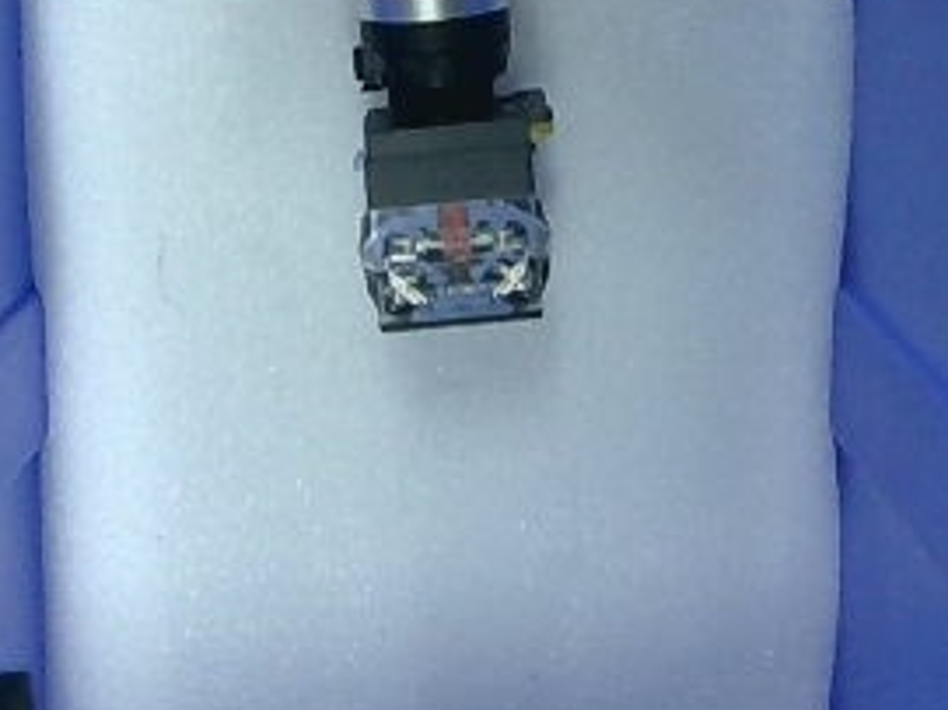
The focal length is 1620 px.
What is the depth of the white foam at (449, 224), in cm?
34.0
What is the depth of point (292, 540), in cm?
35.1
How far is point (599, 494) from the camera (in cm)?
34.8
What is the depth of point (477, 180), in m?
0.308
